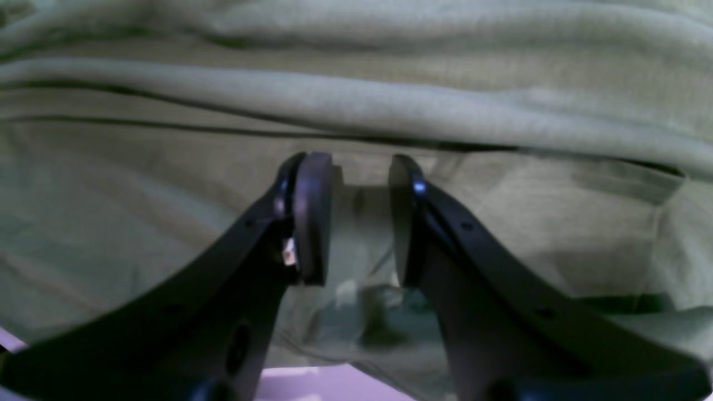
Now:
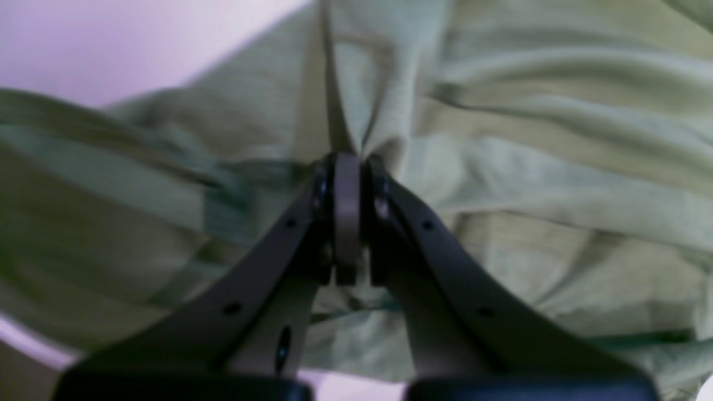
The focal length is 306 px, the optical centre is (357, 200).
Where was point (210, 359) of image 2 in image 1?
on the gripper
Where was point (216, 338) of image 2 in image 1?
on the gripper
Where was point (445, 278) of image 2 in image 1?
on the gripper
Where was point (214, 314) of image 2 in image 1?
on the gripper
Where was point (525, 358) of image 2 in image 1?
on the gripper
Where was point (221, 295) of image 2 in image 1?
on the gripper
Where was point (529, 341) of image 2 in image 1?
on the gripper
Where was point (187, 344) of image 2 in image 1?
on the gripper
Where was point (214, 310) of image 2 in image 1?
on the gripper
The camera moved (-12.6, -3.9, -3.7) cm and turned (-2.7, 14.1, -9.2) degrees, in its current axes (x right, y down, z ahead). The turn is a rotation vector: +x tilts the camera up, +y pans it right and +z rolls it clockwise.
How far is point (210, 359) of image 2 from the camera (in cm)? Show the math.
Same point in image 1: it moves with the camera, so can't triangulate
Depth ≈ 4.6 cm
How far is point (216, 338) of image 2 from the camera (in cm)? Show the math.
Same point in image 1: it moves with the camera, so can't triangulate
Depth ≈ 5.0 cm
